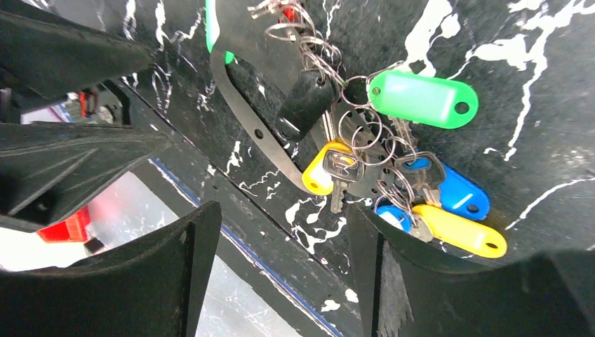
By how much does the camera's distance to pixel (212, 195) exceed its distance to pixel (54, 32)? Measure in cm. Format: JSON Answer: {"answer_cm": 13.7}
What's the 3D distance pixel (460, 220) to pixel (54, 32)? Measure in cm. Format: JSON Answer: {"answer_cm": 23.8}
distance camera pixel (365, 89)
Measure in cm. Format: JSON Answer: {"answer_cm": 15.8}
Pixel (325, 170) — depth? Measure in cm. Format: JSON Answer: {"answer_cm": 18.9}
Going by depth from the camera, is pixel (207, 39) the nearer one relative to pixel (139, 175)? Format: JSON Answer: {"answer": true}
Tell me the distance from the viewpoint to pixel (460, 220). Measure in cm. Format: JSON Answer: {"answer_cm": 15.7}
